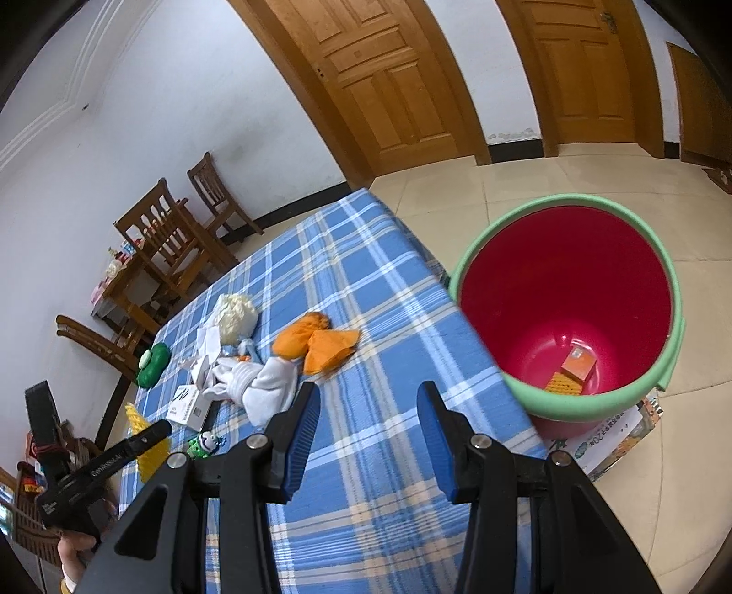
Which half of the frame is the better place to drop a tool that must not touch the part of the bucket at x=565, y=271, left or right? Answer: left
Scanning this image left to right, as in English, would you reach the orange box at x=578, y=366 after or before the centre? Answer: after
If this photo were flipped top-to-bottom, on which side would the orange box at x=578, y=366 appear, right or left? Answer: right
